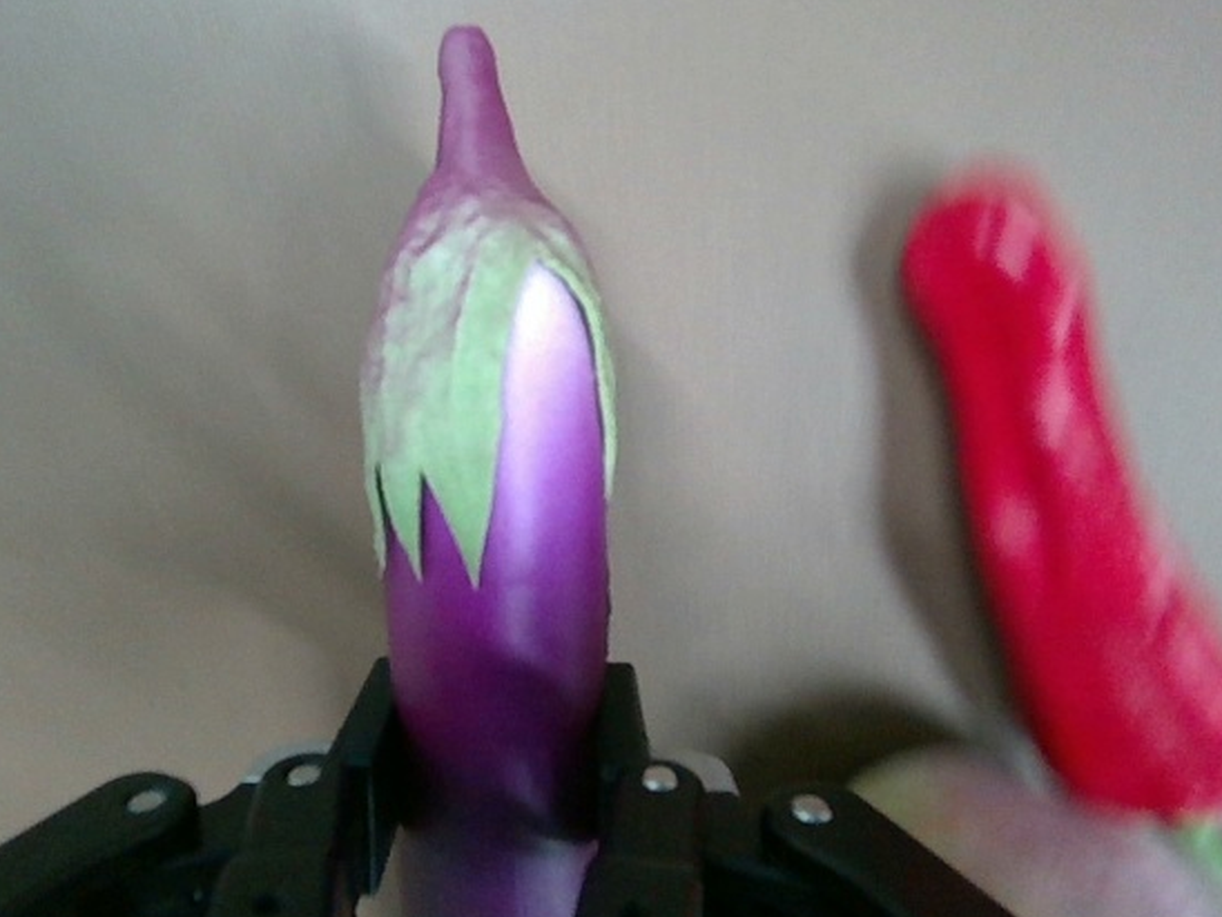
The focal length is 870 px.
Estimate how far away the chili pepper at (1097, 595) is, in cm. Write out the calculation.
Actual span ≈ 13.7 cm
Edges: (937, 196), (1188, 822)
Span in pixels = sqrt((1188 - 937)^2 + (822 - 196)^2) = 674 px
Depth = focal length * actual span / span in pixels = 870 * 13.7 / 674 = 17.7 cm
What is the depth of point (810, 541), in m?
0.183
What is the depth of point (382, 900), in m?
0.196
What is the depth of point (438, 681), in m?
0.112
